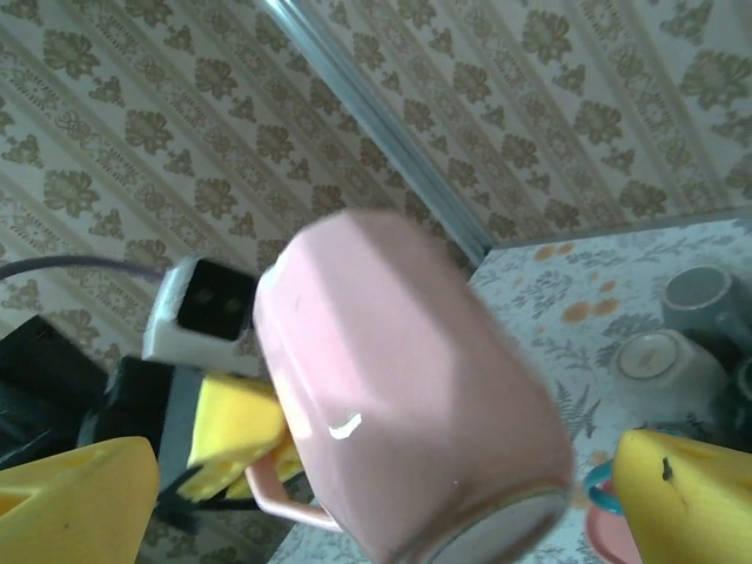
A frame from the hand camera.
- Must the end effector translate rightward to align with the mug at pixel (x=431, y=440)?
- yes
